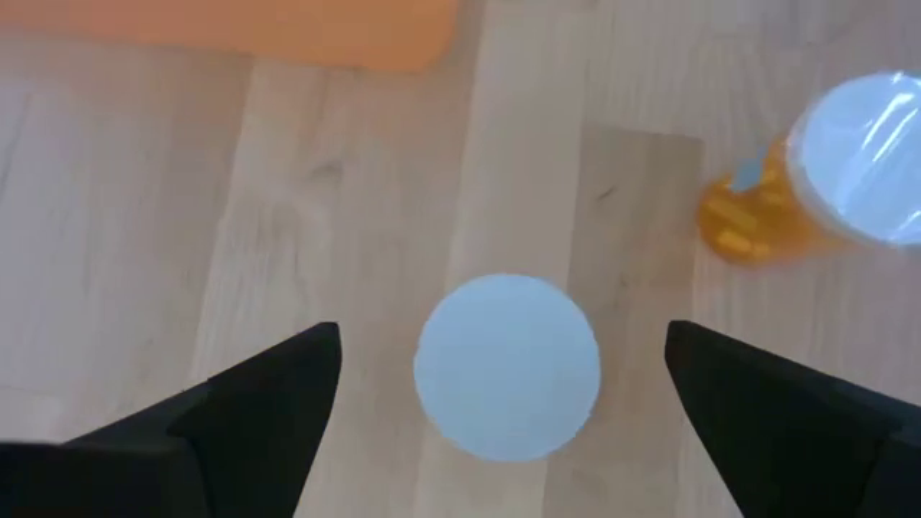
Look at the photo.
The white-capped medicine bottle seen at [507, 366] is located 0.2 inches from the end effector's fingertips.
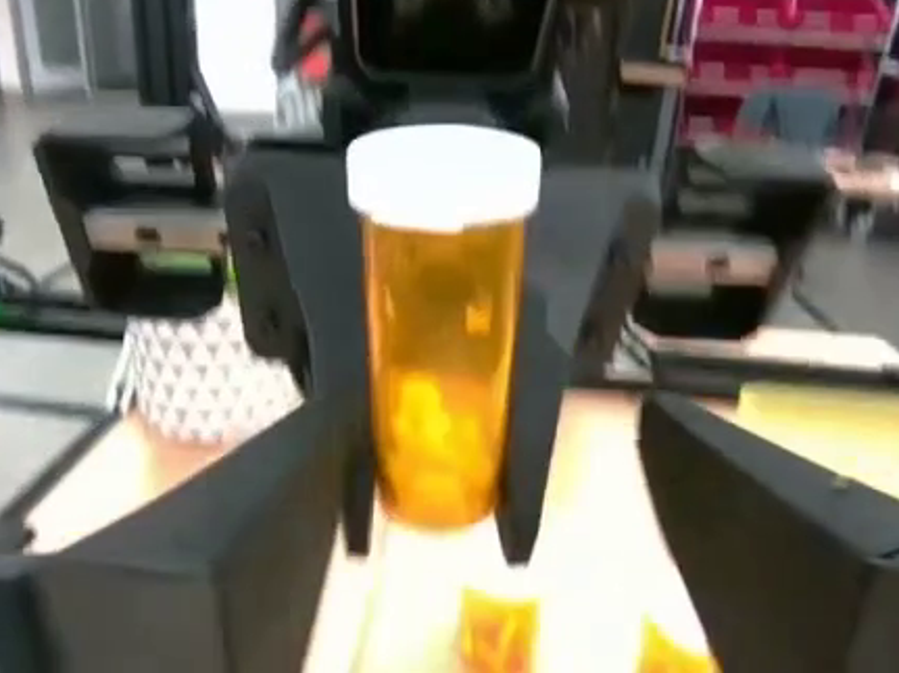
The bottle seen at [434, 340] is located 0.8 inches from the end effector's fingertips.
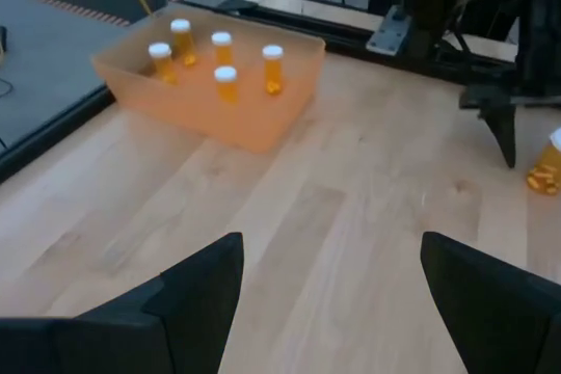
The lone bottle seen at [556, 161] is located 14.0 inches from the end effector's fingertips.
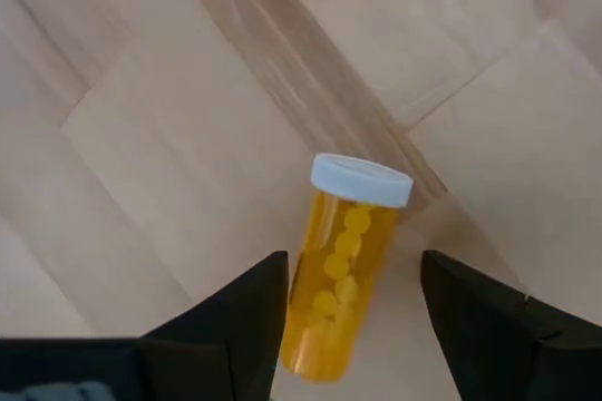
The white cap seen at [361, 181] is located 1.3 inches from the end effector's fingertips.
